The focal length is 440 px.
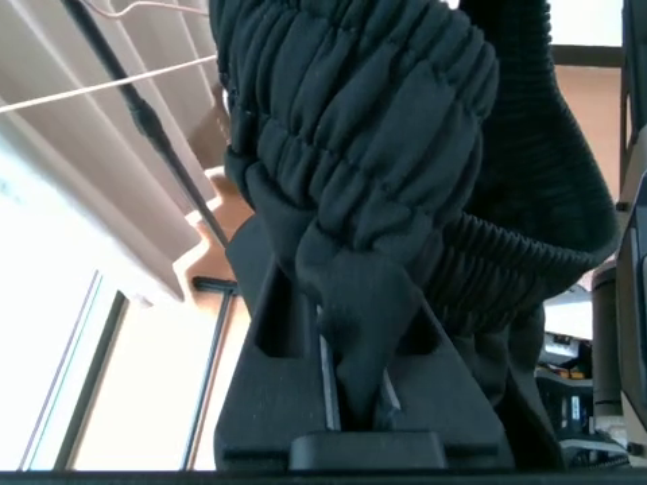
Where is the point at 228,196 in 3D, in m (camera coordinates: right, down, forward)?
(-0.323, -0.156, 1.451)

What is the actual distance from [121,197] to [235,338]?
1.816 feet

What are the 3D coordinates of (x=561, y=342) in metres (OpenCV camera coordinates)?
(0.539, 0.230, 1.032)

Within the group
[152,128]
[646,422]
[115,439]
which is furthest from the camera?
[115,439]

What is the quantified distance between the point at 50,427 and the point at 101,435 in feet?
0.530

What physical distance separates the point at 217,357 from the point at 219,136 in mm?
698

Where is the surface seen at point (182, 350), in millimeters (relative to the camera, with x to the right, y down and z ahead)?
(-452, 345, 1367)

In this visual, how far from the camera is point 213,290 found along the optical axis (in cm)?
143.6

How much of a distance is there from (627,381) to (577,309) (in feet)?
2.304

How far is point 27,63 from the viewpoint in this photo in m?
0.725

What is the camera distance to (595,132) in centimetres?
155.5

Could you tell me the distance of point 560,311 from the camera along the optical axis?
1.041 metres

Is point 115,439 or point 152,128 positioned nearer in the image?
point 152,128

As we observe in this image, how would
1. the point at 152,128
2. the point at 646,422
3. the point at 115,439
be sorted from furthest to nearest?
the point at 115,439
the point at 152,128
the point at 646,422

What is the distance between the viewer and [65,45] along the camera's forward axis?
0.779m

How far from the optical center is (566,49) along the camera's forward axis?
5.326 ft

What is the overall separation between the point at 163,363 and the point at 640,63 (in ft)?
4.407

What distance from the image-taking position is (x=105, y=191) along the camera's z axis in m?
0.991

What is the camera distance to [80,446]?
4.178 ft

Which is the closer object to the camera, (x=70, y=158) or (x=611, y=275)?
(x=611, y=275)

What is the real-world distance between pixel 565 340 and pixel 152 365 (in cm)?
115.3

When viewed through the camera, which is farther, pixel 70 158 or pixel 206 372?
pixel 206 372

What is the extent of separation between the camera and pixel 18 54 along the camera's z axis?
2.315 feet
